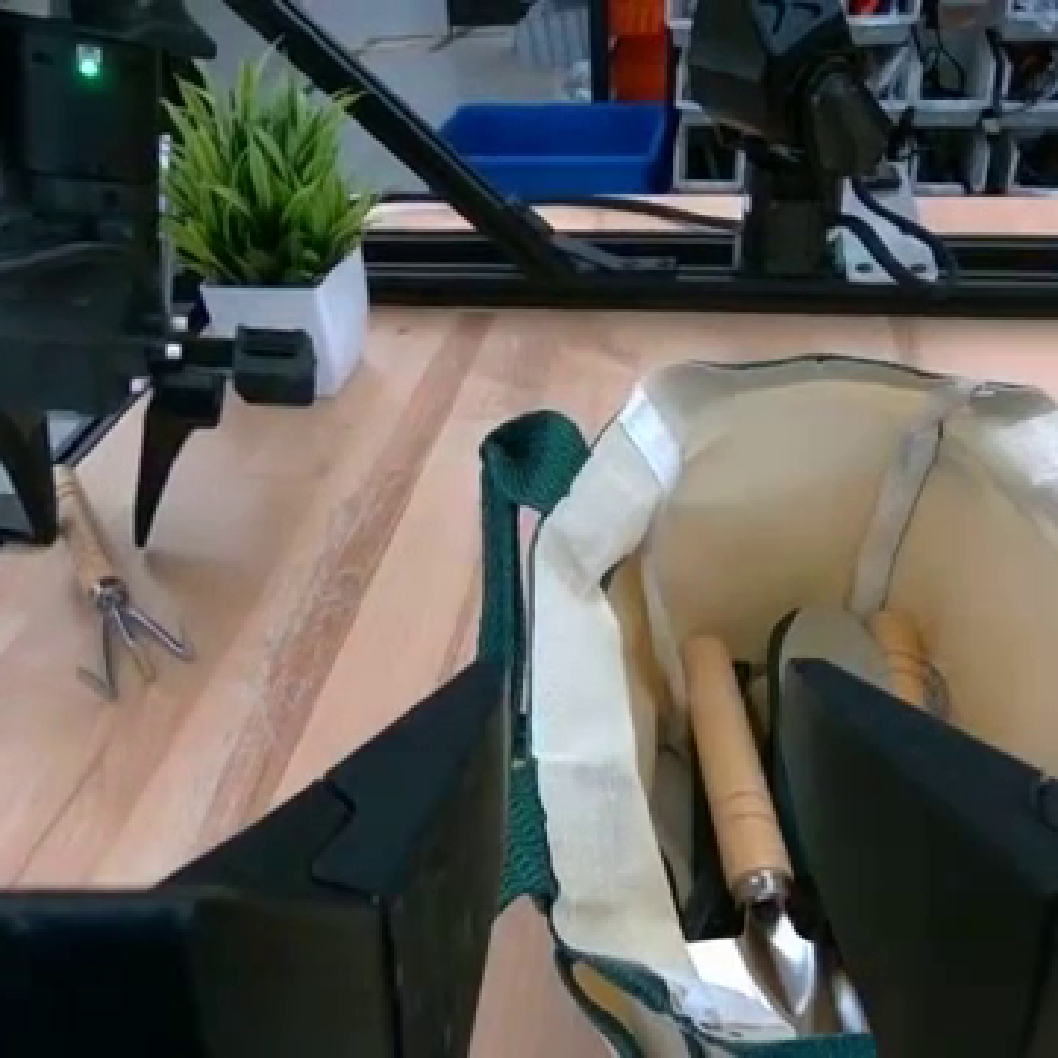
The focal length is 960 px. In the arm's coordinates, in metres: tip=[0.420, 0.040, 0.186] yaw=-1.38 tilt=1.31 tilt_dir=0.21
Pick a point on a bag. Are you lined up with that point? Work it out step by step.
Bag: at (818, 480)
Going straight down, the gripper lands at: (647, 961)
Gap right in the picture ≈ 0.061 m
Gap up in the picture ≈ 0.153 m
Picture right, in the arm's axes = (cos(yaw), sin(yaw)) = (cos(-1.38), sin(-1.38)) = (0.190, -0.982)
Picture up, in the arm's axes = (-sin(yaw), cos(yaw)) = (0.982, 0.190)
Move = gap right × picture right + gap up × picture up = 0.061 × (0.190, -0.982) + 0.153 × (0.982, 0.190) = (0.162, -0.031) m
New position = tip + move = (0.420, 0.040) + (0.162, -0.031) = (0.582, 0.009) m
Length of the move = √(0.162² + (-0.031)²) = 0.165 m
Lined up (within 0.02 m)? 0.165 ≥ 0.02, so no
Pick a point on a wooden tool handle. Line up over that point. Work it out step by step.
Wooden tool handle: at (753, 850)
Going straight down, the gripper lands at: (647, 961)
Gap right in the picture ≈ 0.033 m
Gap up in the picture ≈ 0.077 m
Picture right, in the arm's axes = (cos(yaw), sin(yaw)) = (cos(-1.38), sin(-1.38)) = (0.190, -0.982)
Picture up, in the arm's axes = (-sin(yaw), cos(yaw)) = (0.982, 0.190)
Move = gap right × picture right + gap up × picture up = 0.033 × (0.190, -0.982) + 0.077 × (0.982, 0.190) = (0.082, -0.018) m
New position = tip + move = (0.420, 0.040) + (0.082, -0.018) = (0.502, 0.022) m
Length of the move = √(0.082² + (-0.018)²) = 0.084 m
Lined up already (within 0.02 m)? 0.084 ≥ 0.02, so no
